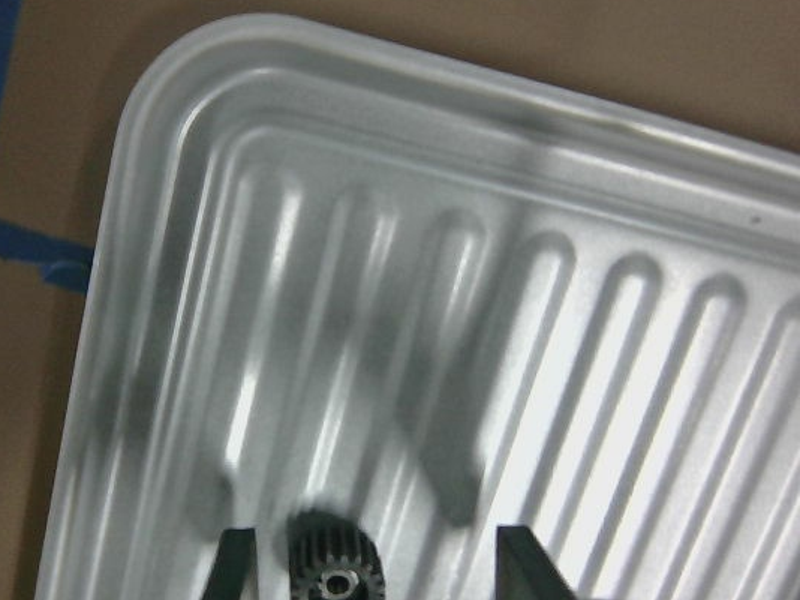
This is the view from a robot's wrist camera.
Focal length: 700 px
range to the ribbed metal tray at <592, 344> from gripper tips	3 inches
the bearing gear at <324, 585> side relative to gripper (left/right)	left
